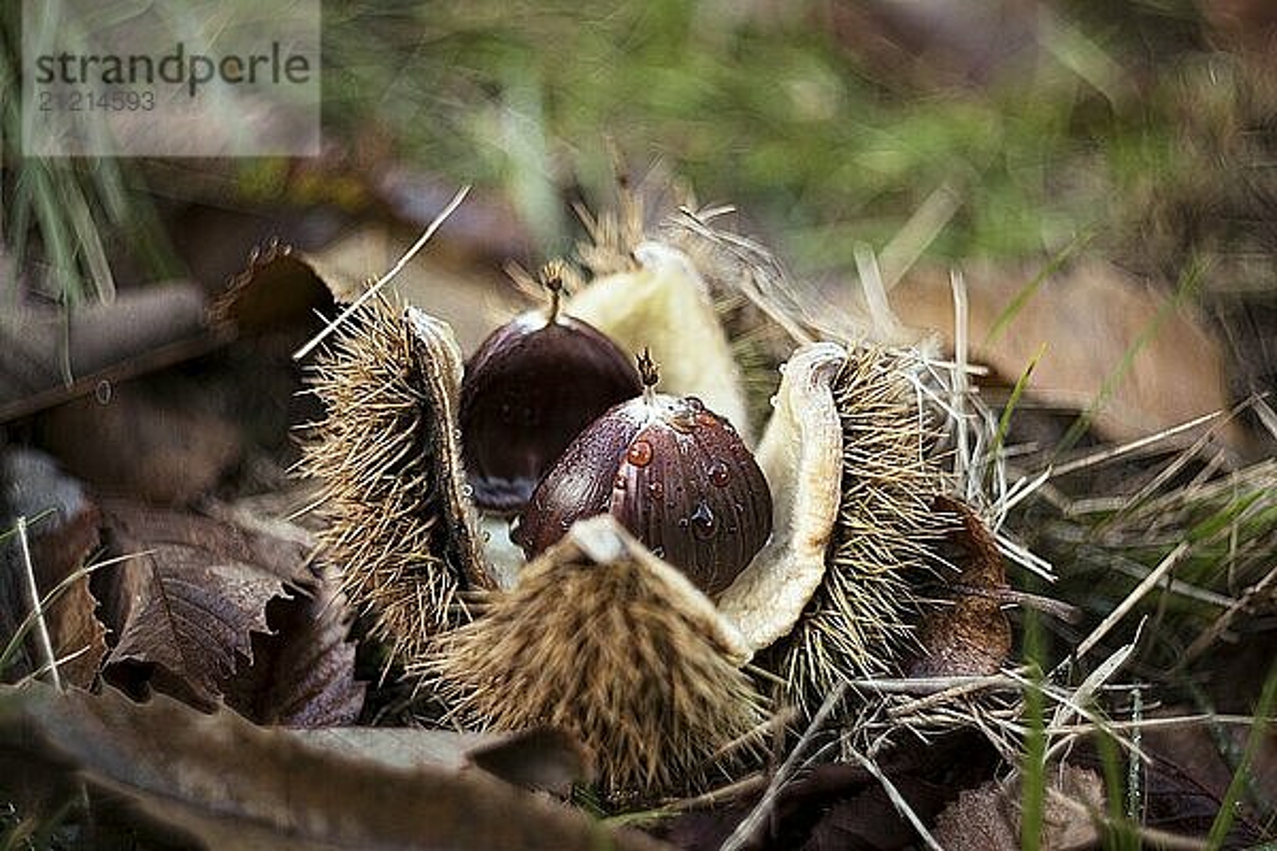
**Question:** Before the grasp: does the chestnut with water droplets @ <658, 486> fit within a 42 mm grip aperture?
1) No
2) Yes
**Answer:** 2)

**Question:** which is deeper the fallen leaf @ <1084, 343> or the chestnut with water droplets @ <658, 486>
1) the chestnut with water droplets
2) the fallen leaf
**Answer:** 2)

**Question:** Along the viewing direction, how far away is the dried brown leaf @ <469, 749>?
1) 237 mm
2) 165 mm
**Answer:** 1)

